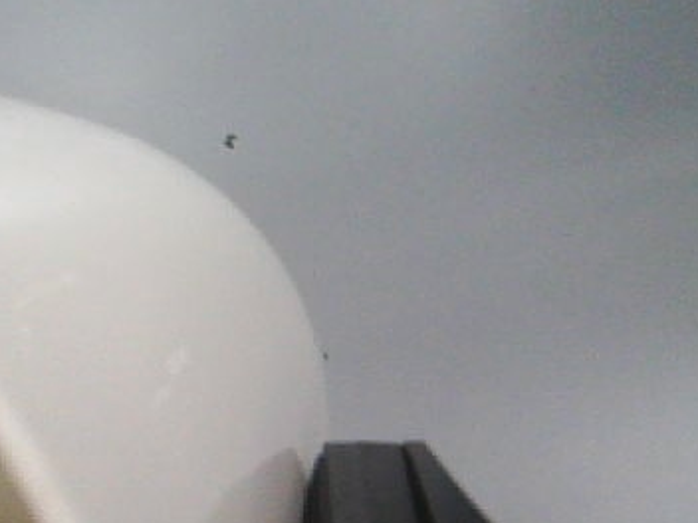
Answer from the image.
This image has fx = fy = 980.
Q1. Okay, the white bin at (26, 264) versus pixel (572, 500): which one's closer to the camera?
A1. The white bin at (26, 264).

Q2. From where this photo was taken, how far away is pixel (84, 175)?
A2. ~11.0 cm.

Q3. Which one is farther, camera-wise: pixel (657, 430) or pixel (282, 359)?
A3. Pixel (657, 430).

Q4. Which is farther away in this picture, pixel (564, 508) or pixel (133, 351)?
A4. Pixel (564, 508).

